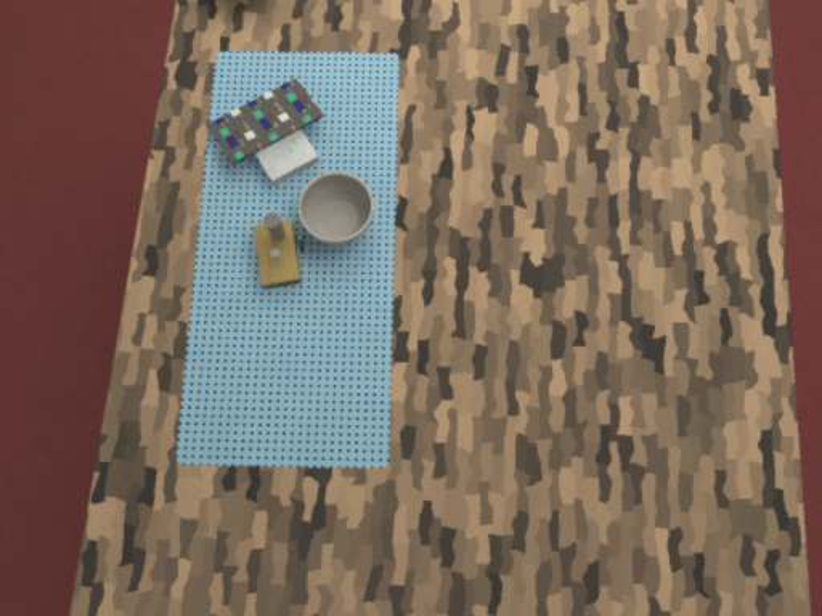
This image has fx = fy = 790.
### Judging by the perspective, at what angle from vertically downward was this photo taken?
16 degrees

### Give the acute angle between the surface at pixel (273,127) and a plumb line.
75 degrees

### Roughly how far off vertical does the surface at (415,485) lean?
90 degrees

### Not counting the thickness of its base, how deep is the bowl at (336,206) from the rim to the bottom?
4.3 cm

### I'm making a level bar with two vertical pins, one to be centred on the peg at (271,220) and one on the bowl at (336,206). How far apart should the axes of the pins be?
9.0 cm

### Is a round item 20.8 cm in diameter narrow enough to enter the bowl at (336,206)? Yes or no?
No

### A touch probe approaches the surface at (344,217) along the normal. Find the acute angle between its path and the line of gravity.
0 degrees

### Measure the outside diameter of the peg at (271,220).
2.3 cm

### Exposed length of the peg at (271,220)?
5.2 cm

